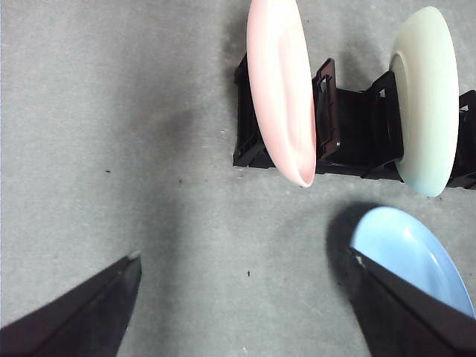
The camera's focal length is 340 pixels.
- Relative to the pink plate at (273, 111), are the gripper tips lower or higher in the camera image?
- lower
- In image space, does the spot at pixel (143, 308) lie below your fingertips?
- yes
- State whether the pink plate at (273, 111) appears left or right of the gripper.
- right
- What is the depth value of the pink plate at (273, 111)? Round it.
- 26 cm
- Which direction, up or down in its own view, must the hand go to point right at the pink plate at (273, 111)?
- up
